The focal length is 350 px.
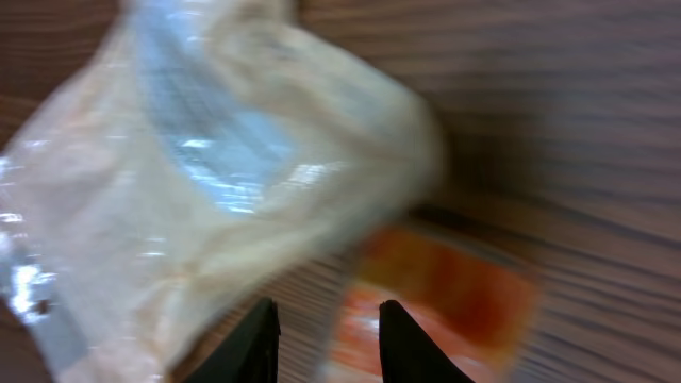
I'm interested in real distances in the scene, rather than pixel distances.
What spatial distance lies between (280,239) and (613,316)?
0.376ft

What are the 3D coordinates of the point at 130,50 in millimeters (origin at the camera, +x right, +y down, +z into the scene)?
(-106, -71, 175)

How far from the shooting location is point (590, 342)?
4.24 inches

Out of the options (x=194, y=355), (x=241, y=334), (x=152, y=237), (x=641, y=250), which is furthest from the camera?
(x=194, y=355)

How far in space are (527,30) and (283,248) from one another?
0.115m

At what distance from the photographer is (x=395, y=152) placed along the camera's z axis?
4.83 inches

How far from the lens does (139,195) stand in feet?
0.499

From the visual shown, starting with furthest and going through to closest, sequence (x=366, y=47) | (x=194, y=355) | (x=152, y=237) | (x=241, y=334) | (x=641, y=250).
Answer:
1. (x=194, y=355)
2. (x=152, y=237)
3. (x=366, y=47)
4. (x=641, y=250)
5. (x=241, y=334)

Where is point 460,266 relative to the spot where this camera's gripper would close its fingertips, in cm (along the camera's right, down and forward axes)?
(3.6, -1.2, 0.6)

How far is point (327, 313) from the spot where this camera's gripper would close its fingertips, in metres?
0.053

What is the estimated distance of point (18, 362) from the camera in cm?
25.6

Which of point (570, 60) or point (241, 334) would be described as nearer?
point (241, 334)

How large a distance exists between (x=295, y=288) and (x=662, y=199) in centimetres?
12.9

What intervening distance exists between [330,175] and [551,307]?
0.086 metres

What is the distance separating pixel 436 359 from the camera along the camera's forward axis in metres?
0.064

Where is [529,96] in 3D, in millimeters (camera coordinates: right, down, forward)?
(60, -29, 108)

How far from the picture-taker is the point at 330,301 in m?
0.144

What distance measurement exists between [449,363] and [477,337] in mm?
40

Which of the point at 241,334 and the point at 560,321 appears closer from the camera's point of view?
the point at 241,334

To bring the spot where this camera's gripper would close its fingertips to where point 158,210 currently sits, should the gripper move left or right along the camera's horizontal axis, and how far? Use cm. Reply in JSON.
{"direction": "left", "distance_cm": 7.9}

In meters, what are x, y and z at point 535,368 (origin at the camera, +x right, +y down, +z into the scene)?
(0.067, 0.060, 0.115)

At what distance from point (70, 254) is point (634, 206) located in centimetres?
23.5

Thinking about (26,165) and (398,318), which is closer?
(398,318)

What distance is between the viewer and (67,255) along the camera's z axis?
0.174 m

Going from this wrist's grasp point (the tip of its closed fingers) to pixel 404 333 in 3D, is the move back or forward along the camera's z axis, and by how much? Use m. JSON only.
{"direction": "back", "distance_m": 0.020}

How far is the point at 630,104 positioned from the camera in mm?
98

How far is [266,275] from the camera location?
6.00 inches
